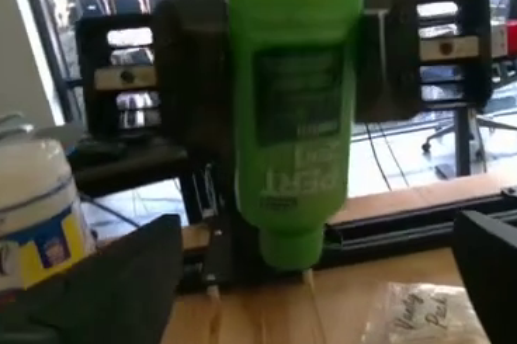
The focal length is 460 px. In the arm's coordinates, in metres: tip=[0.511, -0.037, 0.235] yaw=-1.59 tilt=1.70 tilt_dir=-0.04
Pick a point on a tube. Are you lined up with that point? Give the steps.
Tube: pixel (291, 108)
Going straight down, the gripper lands: below the image
Gap right in the image: about -0.004 m
Gap up in the image: about 0.025 m
Image right, in the arm's axes = (cos(yaw), sin(yaw)) = (cos(-1.59), sin(-1.59)) = (-0.019, -1.000)
Image up, in the arm's axes = (-sin(yaw), cos(yaw)) = (1.000, -0.019)
Move = gap right * image right + gap up * image up = -0.004 * (-0.019, -1.000) + 0.025 * (1.000, -0.019) = (0.025, 0.004) m
New position = tip + move = (0.511, -0.037) + (0.025, 0.004) = (0.536, -0.033) m
Distance to move = sqrt(0.025^2 + 0.004^2) = 0.025 m
Lined up (within 0.02 m)? 0.025 >= 0.02, so no
